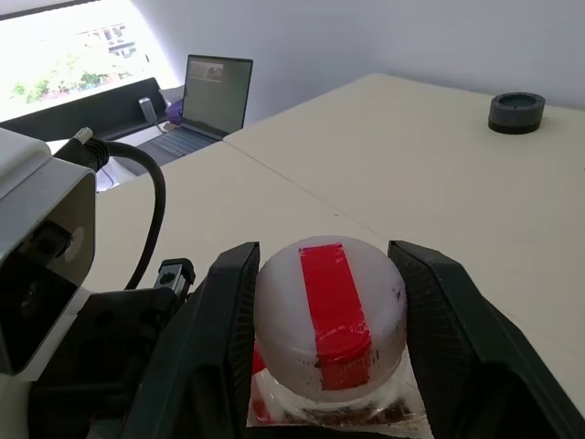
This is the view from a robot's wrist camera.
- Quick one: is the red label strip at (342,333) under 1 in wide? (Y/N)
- Y
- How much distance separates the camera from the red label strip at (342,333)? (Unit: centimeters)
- 7.4 cm
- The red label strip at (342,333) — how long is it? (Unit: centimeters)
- 3.3 cm
